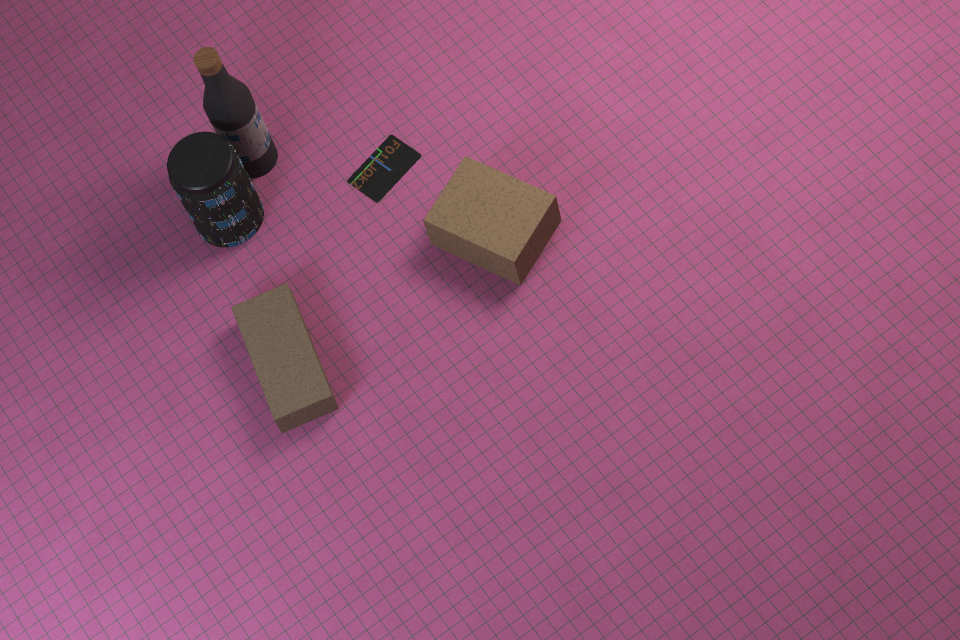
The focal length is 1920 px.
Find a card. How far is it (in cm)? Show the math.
Pixel: (384, 168)
Opposite edges: (362, 191), (406, 145)
Size in pixels = sqrt((406 - 362)^2 + (191 - 145)^2) = 64 px
Actual size: about 8.3 cm
Distance from the camera = focal length * actual size / size in pixels = 1920 * 8.3 / 64 = 249.0 cm
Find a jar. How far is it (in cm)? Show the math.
Pixel: (215, 189)
Opposite edges: (183, 205), (246, 173)
Size in pixels = sqrt((246 - 183)^2 + (205 - 173)^2) = 71 px
Actual size: about 8.5 cm
Distance from the camera = focal length * actual size / size in pixels = 1920 * 8.5 / 71 = 229.9 cm
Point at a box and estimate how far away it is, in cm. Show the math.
Pixel: (493, 220)
Opposite edges: (439, 195), (546, 244)
Size in pixels = sqrt((546 - 439)^2 + (244 - 195)^2) = 118 px
Actual size: about 14.2 cm
Distance from the camera = focal length * actual size / size in pixels = 1920 * 14.2 / 118 = 231.1 cm
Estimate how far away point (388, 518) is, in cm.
221.0
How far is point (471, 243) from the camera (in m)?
2.283
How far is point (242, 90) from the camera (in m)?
2.312
